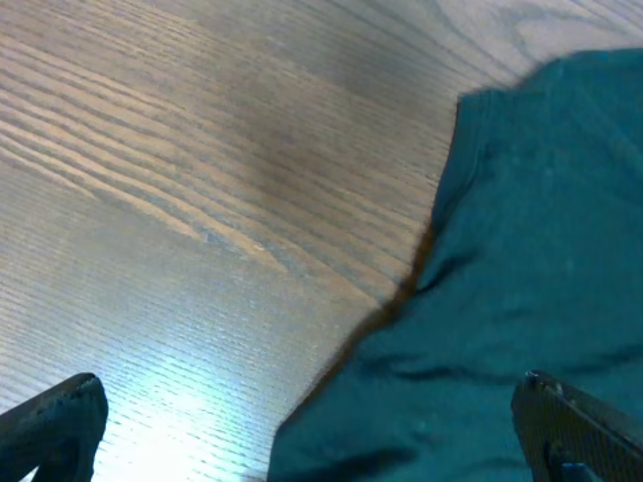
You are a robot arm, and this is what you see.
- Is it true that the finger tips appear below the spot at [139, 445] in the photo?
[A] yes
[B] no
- [B] no
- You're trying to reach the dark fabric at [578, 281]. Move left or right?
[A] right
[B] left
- [A] right
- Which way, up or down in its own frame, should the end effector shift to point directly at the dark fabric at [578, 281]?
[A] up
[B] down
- [B] down
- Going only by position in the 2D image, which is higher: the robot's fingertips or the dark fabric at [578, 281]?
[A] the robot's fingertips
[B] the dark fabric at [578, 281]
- [B] the dark fabric at [578, 281]
